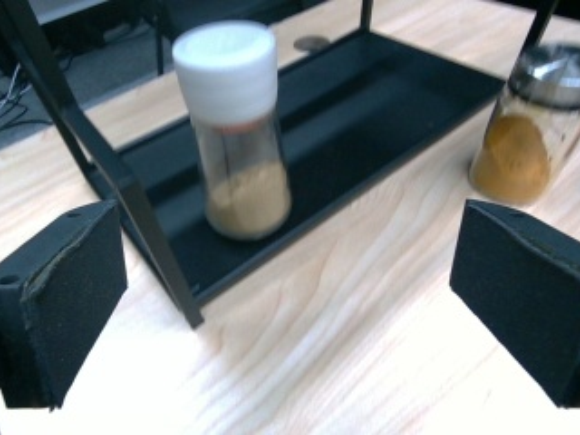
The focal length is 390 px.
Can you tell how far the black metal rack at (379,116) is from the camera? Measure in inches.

Looks like 15.4 inches.

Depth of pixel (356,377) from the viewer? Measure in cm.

I'd estimate 21.2 centimetres.

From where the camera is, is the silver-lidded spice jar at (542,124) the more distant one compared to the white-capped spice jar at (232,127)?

yes

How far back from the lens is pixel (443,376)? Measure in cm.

I'd estimate 21.2 centimetres.

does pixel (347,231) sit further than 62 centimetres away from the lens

no

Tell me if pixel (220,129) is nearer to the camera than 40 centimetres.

yes

